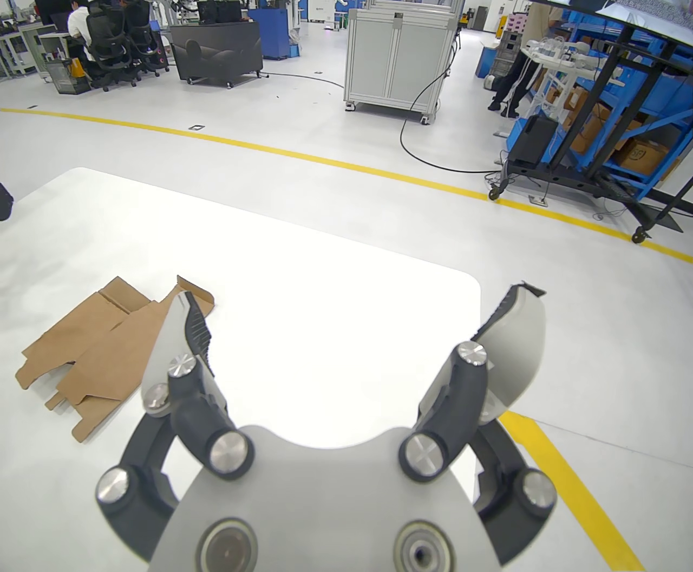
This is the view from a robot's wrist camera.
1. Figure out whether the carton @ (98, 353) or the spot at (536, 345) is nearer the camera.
The spot at (536, 345) sits closer.
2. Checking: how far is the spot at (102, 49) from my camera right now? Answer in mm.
Estimated at 2949mm.
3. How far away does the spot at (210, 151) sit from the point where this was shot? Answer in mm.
Looks like 2131mm.
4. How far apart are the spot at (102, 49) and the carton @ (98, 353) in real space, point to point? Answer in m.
They're about 4.774m apart.
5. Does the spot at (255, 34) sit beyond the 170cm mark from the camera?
yep
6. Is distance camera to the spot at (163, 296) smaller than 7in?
nope
